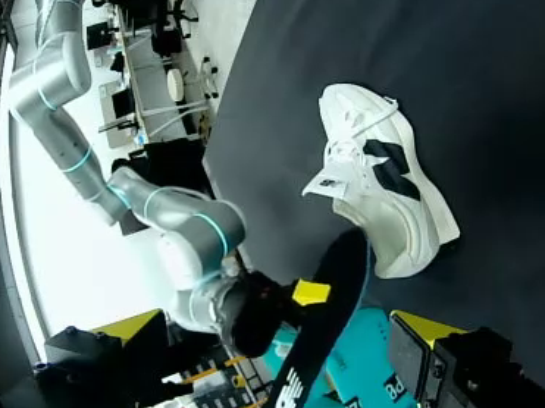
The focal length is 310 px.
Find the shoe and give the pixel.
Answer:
(387,179)

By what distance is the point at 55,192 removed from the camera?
3021 millimetres

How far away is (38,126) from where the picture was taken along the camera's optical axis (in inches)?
18.79

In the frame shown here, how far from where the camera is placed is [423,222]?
0.338m

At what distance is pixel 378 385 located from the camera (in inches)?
18.81

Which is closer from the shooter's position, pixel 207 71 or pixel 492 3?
pixel 492 3

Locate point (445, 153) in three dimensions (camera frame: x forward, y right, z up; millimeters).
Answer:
(343, 218, 63)

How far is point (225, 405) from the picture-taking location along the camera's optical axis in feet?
8.159

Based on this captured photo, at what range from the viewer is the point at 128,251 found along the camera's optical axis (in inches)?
123.42

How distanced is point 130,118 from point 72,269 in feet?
6.089

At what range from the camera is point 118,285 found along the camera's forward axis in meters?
2.985

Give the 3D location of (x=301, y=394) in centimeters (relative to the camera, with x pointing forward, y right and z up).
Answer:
(25.3, 2.7, -18.0)

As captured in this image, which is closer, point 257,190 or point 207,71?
point 257,190

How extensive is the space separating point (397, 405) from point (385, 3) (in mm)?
682

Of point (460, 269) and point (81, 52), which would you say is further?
point (81, 52)

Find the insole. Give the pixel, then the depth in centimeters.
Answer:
(310, 347), 29.2 centimeters

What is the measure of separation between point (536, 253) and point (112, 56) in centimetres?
467.1

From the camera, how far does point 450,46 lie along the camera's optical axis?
0.930ft

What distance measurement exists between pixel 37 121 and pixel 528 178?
786mm
